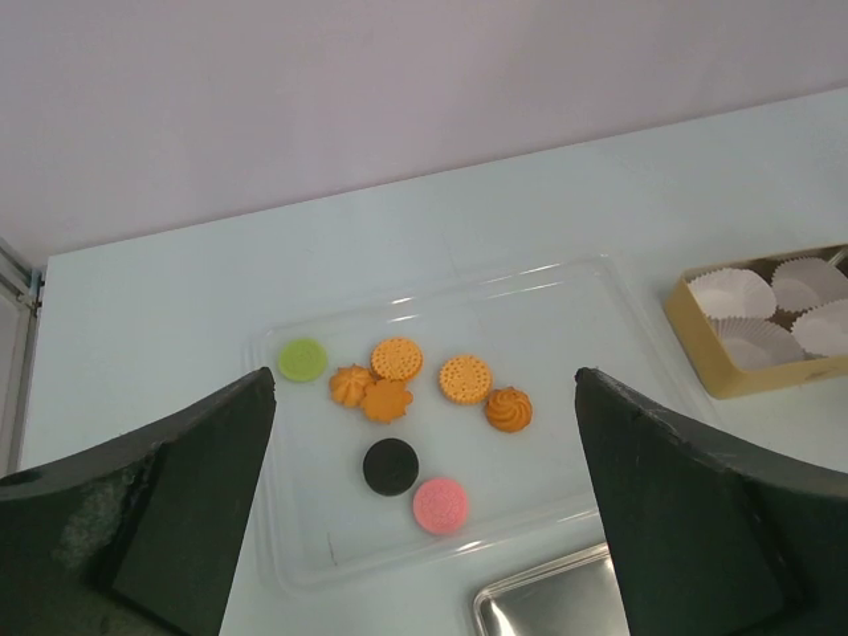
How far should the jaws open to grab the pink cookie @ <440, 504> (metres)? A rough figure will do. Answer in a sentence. The pink cookie @ <440, 504> is approximately 0.04 m in width.
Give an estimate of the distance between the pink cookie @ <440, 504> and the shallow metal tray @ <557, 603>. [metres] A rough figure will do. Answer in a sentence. Going straight from the pink cookie @ <440, 504> to the shallow metal tray covers 0.11 m.
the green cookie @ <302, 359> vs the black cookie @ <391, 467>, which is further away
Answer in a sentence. Between the green cookie @ <302, 359> and the black cookie @ <391, 467>, the object deeper in the scene is the green cookie.
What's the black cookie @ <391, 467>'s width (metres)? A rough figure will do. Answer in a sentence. For the black cookie @ <391, 467>, the width is 0.04 m.
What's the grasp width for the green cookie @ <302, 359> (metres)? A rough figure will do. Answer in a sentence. The estimated width of the green cookie @ <302, 359> is 0.05 m.
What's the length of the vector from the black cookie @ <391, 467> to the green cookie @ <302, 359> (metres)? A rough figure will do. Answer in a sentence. The estimated distance from the green cookie @ <302, 359> to the black cookie @ <391, 467> is 0.14 m.
